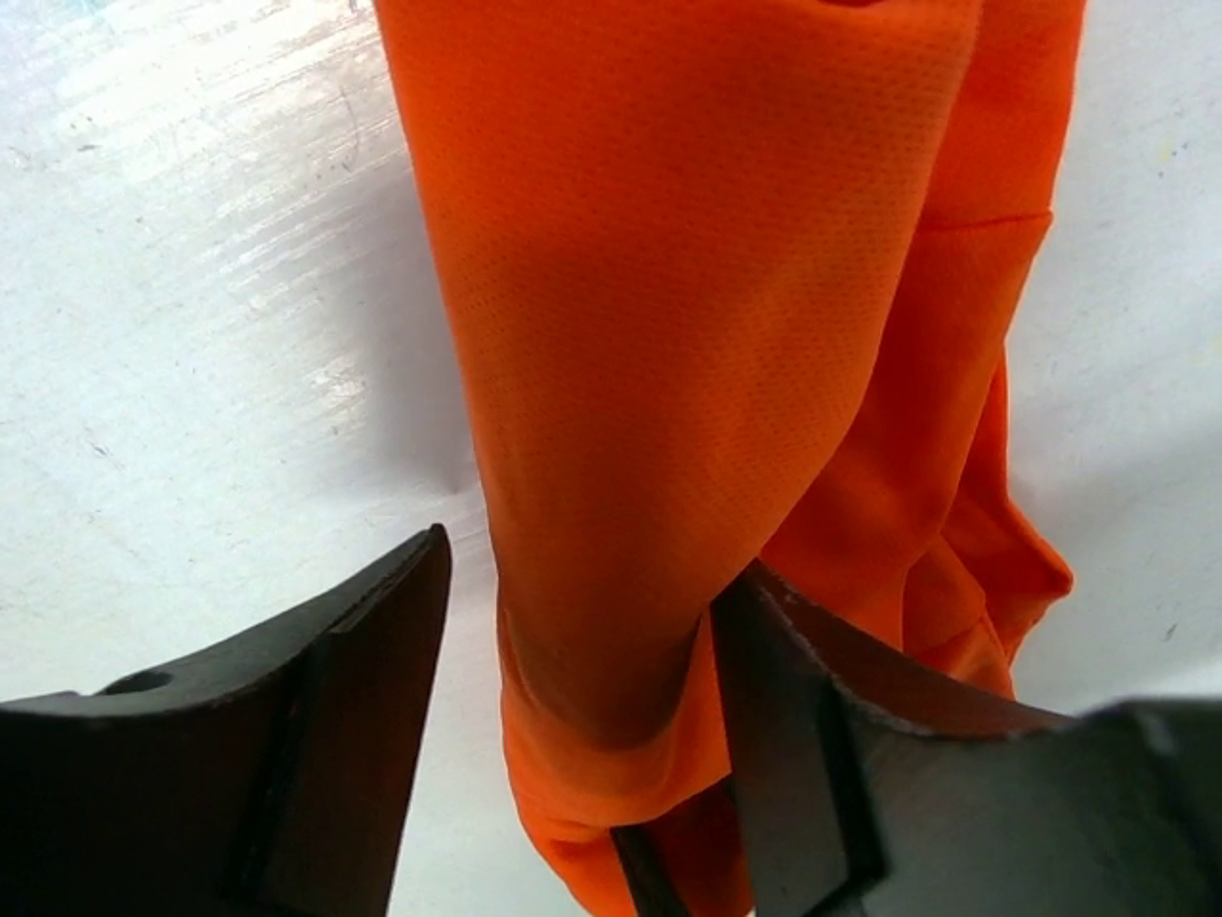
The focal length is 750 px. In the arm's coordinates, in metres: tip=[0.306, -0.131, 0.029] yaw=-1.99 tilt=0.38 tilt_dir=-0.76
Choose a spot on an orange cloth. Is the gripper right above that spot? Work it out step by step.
Orange cloth: at (736, 230)
Where the gripper would land: (578, 552)
Gap right in the picture ≈ 0.015 m
Gap up in the picture ≈ 0.072 m
Picture right, in the arm's axes = (cos(yaw), sin(yaw)) = (cos(-1.99), sin(-1.99)) = (-0.407, -0.913)
Picture up, in the arm's axes = (-sin(yaw), cos(yaw)) = (0.913, -0.407)
Move = gap right · picture right + gap up · picture up = 0.015 · (-0.407, -0.913) + 0.072 · (0.913, -0.407) = (0.060, -0.043) m
Target = tip + move = (0.306, -0.131) + (0.060, -0.043) = (0.366, -0.174) m
Length of the move = √(0.060² + (-0.043)²) = 0.074 m
Lined up (within 0.02 m)? 0.074 ≥ 0.02, so no
